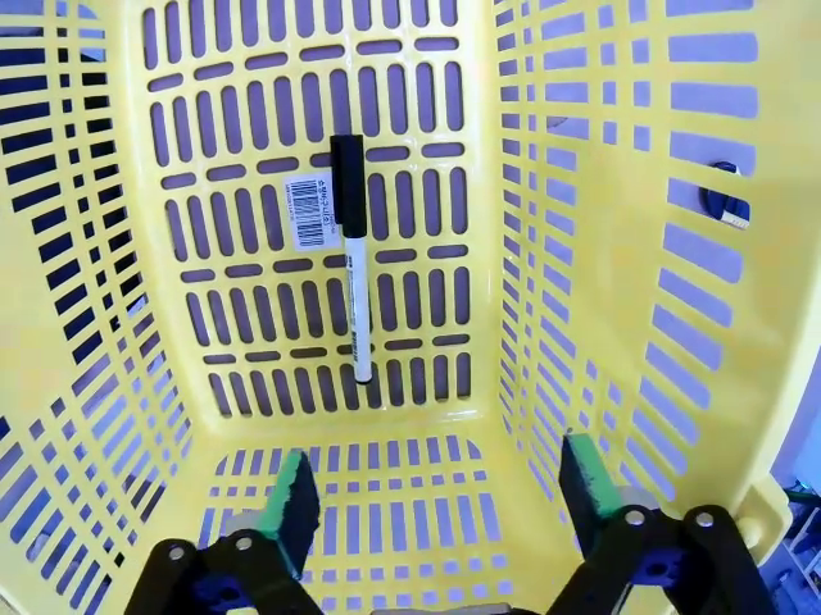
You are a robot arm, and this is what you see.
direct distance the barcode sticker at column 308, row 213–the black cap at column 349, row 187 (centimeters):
2.9
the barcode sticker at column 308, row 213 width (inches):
0.9
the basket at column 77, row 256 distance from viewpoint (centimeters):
16.9
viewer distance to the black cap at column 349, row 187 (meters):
0.214
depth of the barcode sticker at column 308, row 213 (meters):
0.229
